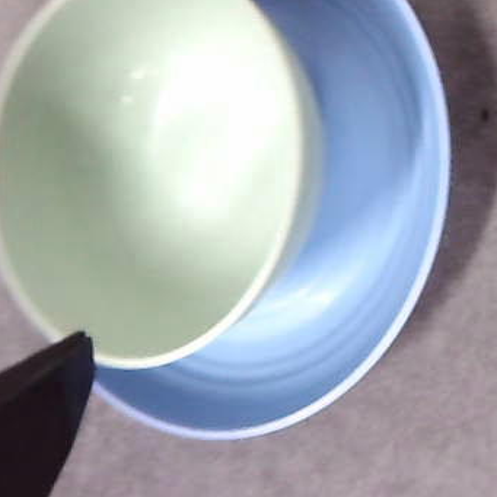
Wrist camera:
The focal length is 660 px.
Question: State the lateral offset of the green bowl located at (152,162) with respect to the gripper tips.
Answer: left 3.1 inches

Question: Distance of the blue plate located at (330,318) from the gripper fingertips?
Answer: 5.1 inches

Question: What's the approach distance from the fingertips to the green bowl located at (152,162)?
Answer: 6.6 inches

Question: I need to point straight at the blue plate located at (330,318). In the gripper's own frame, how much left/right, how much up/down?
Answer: left 0.1 inches, down 2.5 inches

